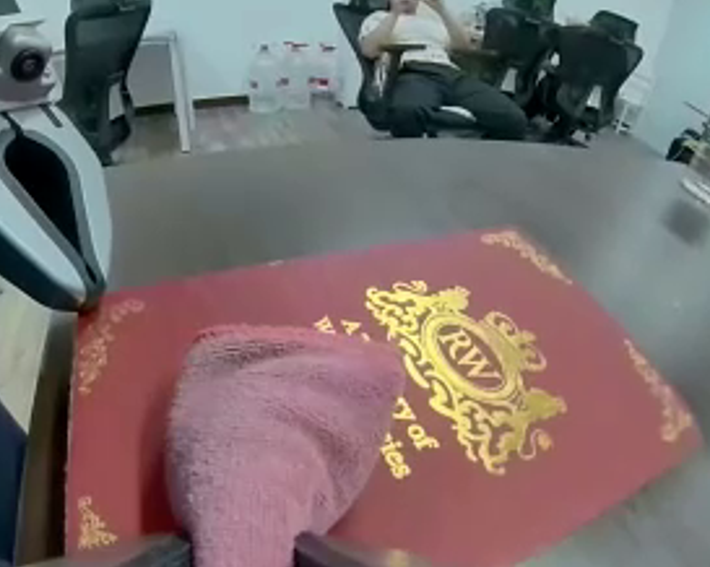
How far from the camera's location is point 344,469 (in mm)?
108

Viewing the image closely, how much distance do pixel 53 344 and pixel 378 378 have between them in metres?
0.209

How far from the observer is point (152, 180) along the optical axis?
1.215ft

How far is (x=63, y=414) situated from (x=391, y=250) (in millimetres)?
206

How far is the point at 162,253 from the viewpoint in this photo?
27.6cm

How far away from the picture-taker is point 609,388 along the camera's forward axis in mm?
173

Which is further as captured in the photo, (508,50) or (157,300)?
(508,50)

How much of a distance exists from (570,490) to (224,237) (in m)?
0.273

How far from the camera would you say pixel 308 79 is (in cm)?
310.5

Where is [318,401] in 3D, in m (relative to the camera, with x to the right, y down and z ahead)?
(-0.010, 0.034, 0.110)

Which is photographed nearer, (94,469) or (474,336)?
(94,469)

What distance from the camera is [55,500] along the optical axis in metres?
0.128

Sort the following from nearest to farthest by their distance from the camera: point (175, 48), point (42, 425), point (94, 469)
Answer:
point (94, 469) < point (42, 425) < point (175, 48)

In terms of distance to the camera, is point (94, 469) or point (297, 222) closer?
point (94, 469)

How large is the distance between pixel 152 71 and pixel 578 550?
10.043 feet

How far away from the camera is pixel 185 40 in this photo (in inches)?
100.69

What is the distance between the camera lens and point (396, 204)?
381 mm

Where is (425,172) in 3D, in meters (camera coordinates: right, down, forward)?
(0.080, -0.124, 0.454)

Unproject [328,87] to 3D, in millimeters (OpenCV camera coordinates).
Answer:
(-158, -1641, 3212)

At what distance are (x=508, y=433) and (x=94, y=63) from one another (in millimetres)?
1854

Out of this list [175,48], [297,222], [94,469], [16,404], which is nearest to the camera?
[94,469]

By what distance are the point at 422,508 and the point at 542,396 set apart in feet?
0.256

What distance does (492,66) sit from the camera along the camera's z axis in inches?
100.17
